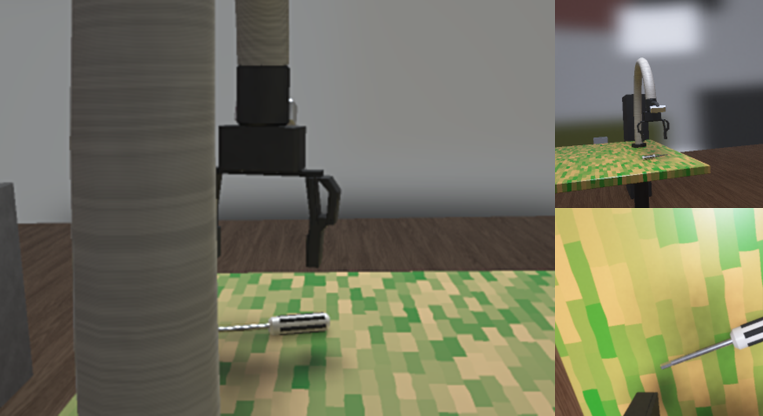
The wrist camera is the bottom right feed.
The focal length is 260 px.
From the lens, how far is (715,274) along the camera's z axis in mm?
199

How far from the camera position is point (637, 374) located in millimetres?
234

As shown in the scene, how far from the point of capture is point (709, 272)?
7.87 inches

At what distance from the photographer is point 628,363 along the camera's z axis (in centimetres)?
23.3

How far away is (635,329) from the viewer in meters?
0.223

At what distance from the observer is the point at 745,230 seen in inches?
7.39

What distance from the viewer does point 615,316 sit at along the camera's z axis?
22.4cm

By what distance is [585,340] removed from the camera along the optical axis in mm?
234
